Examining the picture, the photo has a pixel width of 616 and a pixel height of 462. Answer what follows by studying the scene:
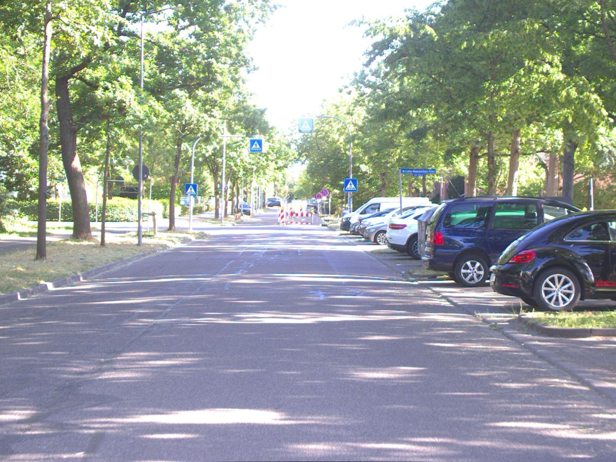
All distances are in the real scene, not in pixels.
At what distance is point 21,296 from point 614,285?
1009 centimetres

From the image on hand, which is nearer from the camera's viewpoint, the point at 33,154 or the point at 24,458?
the point at 24,458

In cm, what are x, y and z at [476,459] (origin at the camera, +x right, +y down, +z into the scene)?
(102, 138, 800)

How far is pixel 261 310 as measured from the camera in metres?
19.1

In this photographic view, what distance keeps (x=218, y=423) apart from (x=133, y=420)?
619mm

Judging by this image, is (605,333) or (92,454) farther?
(605,333)

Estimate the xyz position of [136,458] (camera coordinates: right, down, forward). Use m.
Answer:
(-1.04, 1.37, 8.02)

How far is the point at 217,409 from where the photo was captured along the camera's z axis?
991cm

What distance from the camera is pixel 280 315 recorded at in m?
18.4

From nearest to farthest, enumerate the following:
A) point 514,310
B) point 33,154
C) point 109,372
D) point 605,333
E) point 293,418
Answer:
point 293,418, point 109,372, point 605,333, point 514,310, point 33,154

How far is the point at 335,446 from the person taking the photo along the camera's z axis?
834 centimetres

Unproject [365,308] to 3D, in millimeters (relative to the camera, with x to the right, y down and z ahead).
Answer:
(856, 1156, 19672)

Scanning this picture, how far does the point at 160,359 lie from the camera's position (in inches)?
517

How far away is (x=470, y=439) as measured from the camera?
875 centimetres

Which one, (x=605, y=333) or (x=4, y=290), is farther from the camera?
(x=4, y=290)

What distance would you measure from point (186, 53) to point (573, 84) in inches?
871

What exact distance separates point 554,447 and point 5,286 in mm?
16820

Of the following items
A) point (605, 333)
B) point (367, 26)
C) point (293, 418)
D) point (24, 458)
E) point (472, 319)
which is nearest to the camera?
point (24, 458)

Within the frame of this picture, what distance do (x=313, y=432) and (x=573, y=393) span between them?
2.88 m

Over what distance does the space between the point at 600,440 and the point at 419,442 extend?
1207 mm

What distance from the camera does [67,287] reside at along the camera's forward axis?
26.7 meters

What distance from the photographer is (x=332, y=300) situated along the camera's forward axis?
21.4 meters

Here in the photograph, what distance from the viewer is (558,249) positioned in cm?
1891
